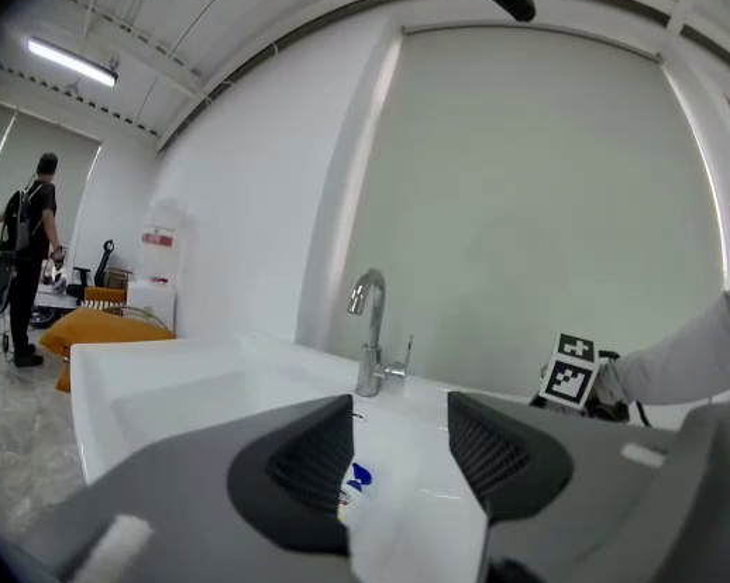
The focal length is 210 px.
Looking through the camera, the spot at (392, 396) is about 43 centimetres away.
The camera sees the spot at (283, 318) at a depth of 62 centimetres.
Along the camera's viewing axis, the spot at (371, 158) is 74 centimetres out.
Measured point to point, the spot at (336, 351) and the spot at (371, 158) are 72 centimetres apart.
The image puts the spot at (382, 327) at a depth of 65 centimetres.
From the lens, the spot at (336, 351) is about 70 centimetres away.
